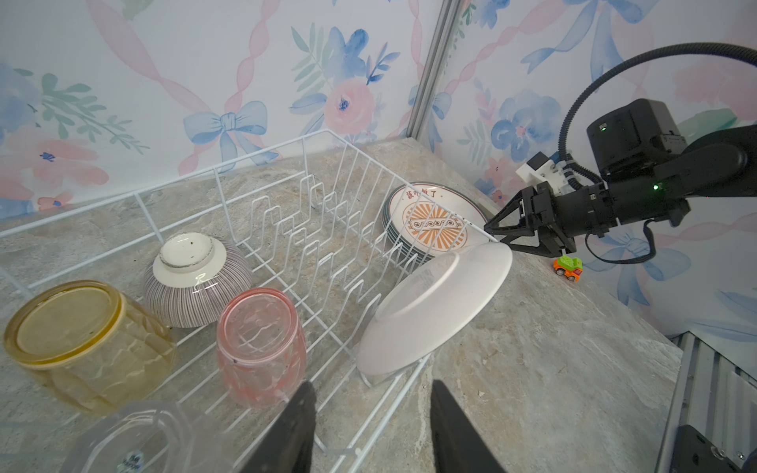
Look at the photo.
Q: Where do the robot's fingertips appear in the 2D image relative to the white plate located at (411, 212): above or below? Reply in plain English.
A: In the 2D image, the robot's fingertips are below the white plate located at (411, 212).
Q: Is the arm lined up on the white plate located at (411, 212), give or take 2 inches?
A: no
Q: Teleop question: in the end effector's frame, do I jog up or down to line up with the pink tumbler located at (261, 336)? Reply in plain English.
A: To aim directly at the pink tumbler located at (261, 336), the end effector must shift, in its own frame, down.
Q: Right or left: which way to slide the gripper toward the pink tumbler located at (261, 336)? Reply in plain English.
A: To bring the tool in line with the pink tumbler located at (261, 336), nudge it left.
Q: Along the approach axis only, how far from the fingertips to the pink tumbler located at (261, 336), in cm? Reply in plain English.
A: Measured along the approach axis, the fingertips are short of the pink tumbler located at (261, 336) by 10.1 centimeters.
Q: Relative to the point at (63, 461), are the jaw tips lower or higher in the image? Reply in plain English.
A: In the image, the jaw tips appear higher than the point at (63, 461).
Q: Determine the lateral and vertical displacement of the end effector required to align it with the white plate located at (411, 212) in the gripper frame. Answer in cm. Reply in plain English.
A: The sideways and vertical offset from the gripper's axis to the white plate located at (411, 212) is 7.3 centimeters to the right and 7.5 centimeters down.
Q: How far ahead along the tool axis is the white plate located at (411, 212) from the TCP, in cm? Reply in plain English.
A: Depth-wise, along the approach, the white plate located at (411, 212) lies in front of the fingers by 37.1 centimeters.
